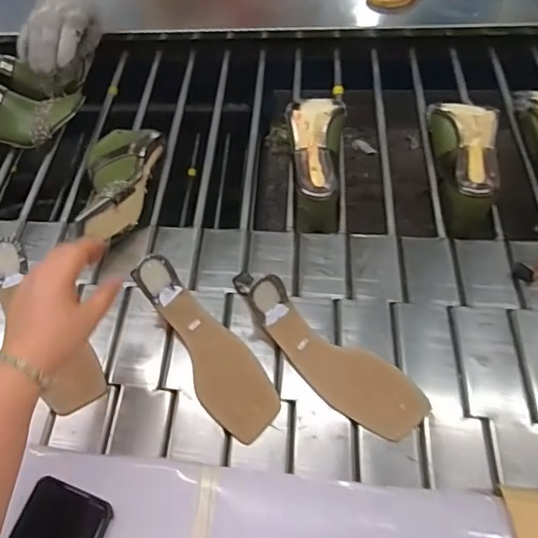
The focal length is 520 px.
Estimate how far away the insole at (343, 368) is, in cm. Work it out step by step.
Endpoints: (233, 279), (421, 422)
True size ≈ 25.6 cm
Size in pixels = sqrt((421 - 233)^2 + (422 - 279)^2) = 236 px
Distance = focal length * true size / size in pixels = 520 * 25.6 / 236 = 56.4 cm
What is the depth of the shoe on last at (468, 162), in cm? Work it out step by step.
Endpoints: (462, 103), (465, 238)
True size ≈ 17.6 cm
Size in pixels = sqrt((465 - 462)^2 + (238 - 103)^2) = 135 px
Distance = focal length * true size / size in pixels = 520 * 17.6 / 135 = 67.8 cm
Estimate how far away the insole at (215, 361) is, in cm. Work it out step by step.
Endpoints: (136, 266), (266, 429)
True size ≈ 23.3 cm
Size in pixels = sqrt((266 - 136)^2 + (429 - 266)^2) = 208 px
Distance = focal length * true size / size in pixels = 520 * 23.3 / 208 = 58.2 cm
